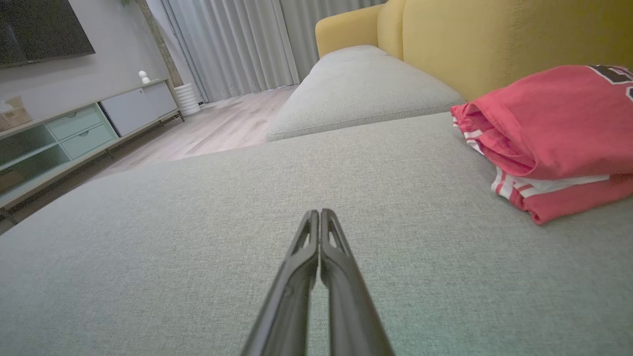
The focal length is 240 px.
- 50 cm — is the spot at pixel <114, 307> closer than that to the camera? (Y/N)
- Y
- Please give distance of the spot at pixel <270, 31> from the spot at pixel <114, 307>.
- About 372.5 cm, straight-line.
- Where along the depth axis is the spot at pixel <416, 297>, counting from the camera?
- Somewhere near 15.5 cm.
